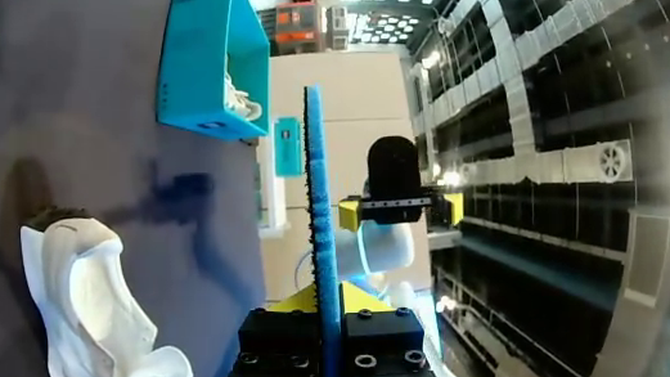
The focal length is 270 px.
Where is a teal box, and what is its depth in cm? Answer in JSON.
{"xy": [288, 128], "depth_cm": 180.5}
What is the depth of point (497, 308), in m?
4.727
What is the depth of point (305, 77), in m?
2.606
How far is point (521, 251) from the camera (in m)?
4.347
